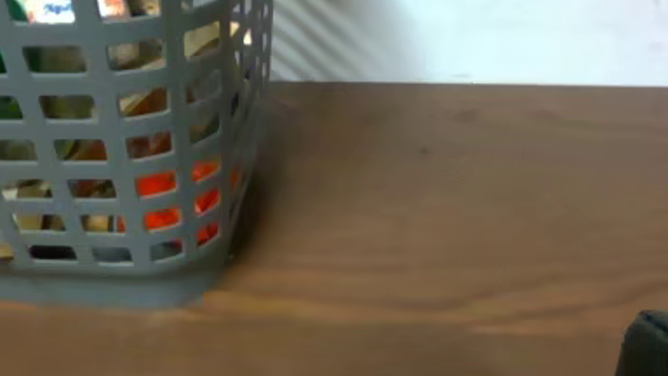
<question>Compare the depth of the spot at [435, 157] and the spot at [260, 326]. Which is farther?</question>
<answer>the spot at [435, 157]</answer>
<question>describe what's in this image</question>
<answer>A gray plastic basket filled with assorted items sits at the left on a brown wood-look surface, with a bright white area behind it and a dark object at the bottom right corner.</answer>
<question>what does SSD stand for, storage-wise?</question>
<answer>Solid-state drive</answer>
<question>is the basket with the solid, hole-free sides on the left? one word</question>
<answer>Perforated</answer>
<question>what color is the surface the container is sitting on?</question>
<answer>Brown</answer>
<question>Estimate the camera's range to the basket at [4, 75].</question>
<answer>22.6 cm</answer>
